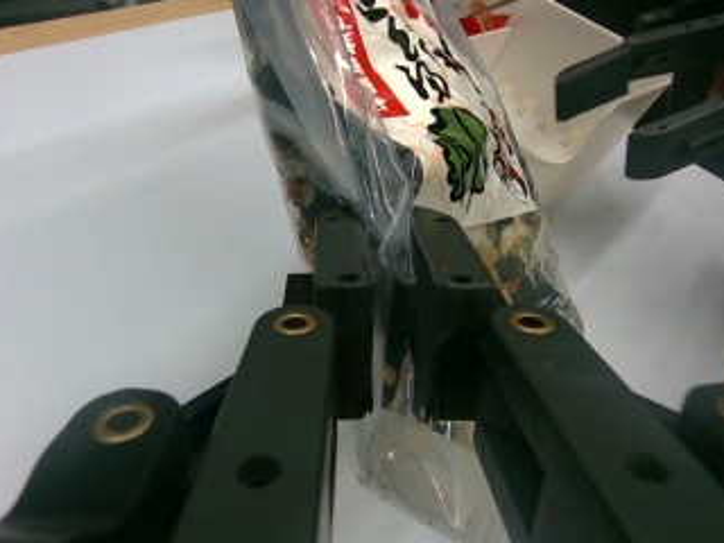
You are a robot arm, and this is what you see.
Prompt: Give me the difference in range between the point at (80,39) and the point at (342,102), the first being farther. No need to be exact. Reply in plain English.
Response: The point at (80,39) is farther by 0.27 m.

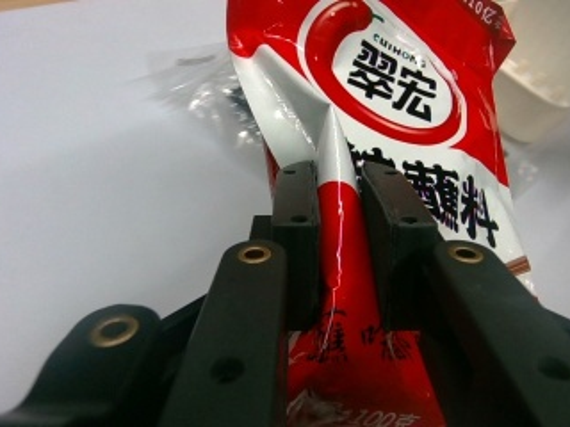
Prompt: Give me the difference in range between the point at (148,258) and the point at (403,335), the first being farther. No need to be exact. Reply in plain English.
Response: The point at (148,258) is farther by 0.13 m.

